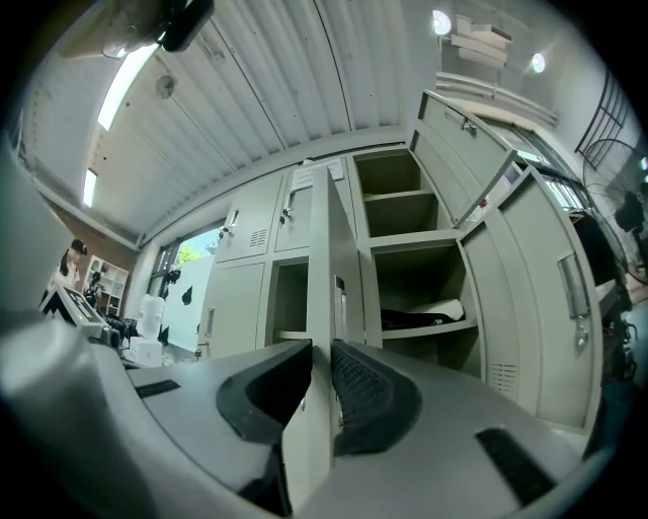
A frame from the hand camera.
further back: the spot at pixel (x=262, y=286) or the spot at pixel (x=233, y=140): The spot at pixel (x=233, y=140).
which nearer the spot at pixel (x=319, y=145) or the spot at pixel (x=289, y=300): The spot at pixel (x=289, y=300).
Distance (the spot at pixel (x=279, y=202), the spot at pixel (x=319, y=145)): 118 cm.
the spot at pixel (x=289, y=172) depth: 64 cm.
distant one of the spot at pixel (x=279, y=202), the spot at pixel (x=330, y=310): The spot at pixel (x=279, y=202).
